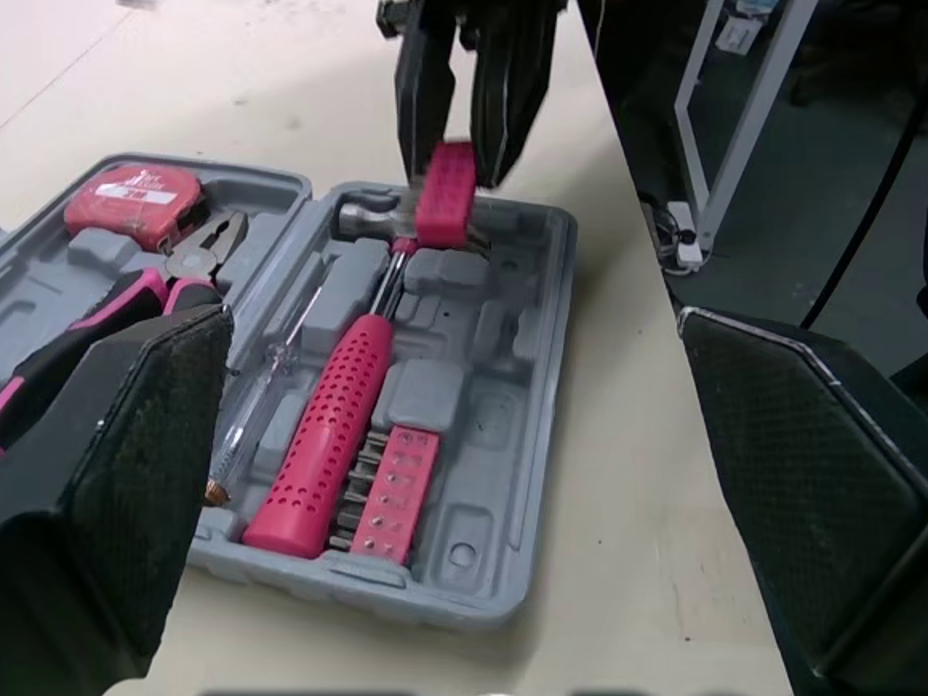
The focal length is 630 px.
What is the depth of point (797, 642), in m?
0.071
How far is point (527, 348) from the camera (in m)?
0.230
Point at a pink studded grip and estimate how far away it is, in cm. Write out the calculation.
Location: (330, 423)
Opposite edges: (299, 422), (358, 450)
Size in the image = sqrt((358 - 299)^2 + (450 - 422)^2) = 65 px
Real size: about 2.2 cm
Distance from the camera = focal length * real size / size in the image = 630 * 2.2 / 65 = 21.3 cm
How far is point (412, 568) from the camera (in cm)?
18.6
